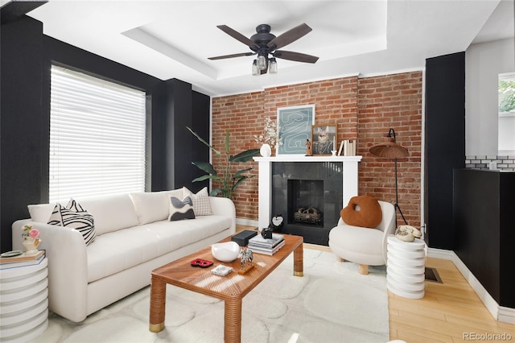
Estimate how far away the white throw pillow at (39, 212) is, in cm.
234.6
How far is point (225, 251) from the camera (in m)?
2.125
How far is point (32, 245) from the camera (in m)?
1.964
